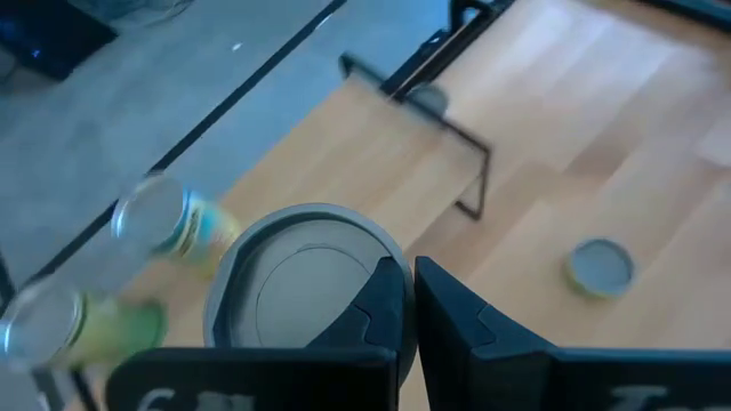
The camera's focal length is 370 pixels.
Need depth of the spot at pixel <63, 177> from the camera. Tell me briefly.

Close to 1.97 metres.

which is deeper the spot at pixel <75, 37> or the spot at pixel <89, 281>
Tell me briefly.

The spot at pixel <75, 37> lies farther out.

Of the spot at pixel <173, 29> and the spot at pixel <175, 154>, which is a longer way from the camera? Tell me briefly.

The spot at pixel <173, 29> is further.

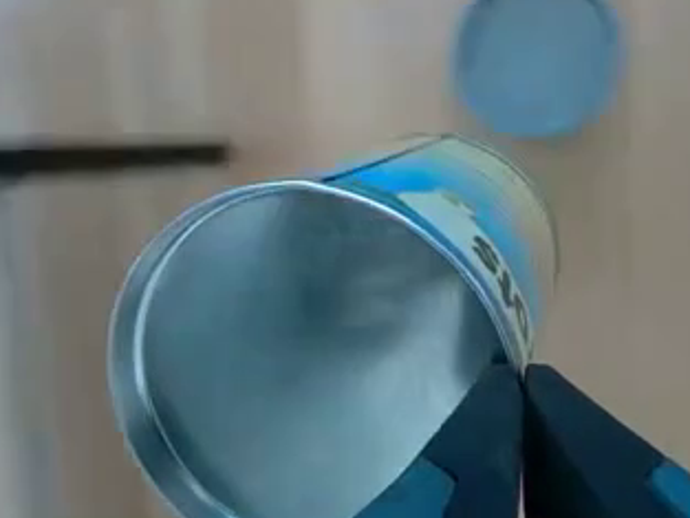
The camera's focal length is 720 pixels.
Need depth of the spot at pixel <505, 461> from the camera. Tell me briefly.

Close to 0.07 metres.

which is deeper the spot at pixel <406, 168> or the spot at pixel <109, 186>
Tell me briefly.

The spot at pixel <109, 186> lies farther out.

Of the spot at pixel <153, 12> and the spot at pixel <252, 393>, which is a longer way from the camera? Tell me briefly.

The spot at pixel <153, 12> is further.

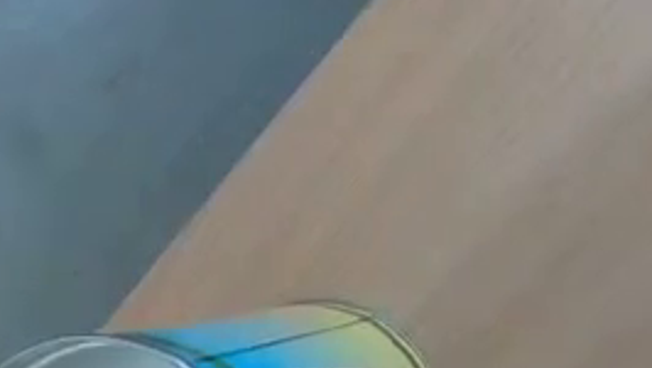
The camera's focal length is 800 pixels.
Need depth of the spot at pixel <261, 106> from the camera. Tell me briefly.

Close to 1.32 metres.

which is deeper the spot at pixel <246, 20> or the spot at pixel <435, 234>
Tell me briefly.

The spot at pixel <246, 20> lies farther out.

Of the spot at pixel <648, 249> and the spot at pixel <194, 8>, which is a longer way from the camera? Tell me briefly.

The spot at pixel <194, 8> is further.

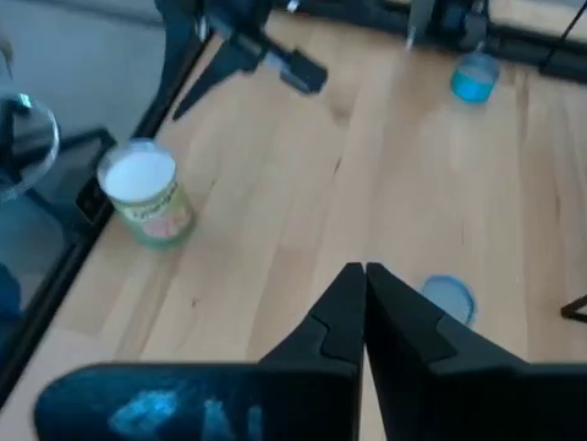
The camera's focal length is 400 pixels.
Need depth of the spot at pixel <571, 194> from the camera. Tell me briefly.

Close to 0.49 metres.

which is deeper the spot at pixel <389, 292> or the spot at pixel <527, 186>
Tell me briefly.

The spot at pixel <527, 186> lies farther out.

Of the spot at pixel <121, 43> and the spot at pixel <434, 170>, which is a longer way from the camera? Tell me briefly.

The spot at pixel <121, 43> is further.

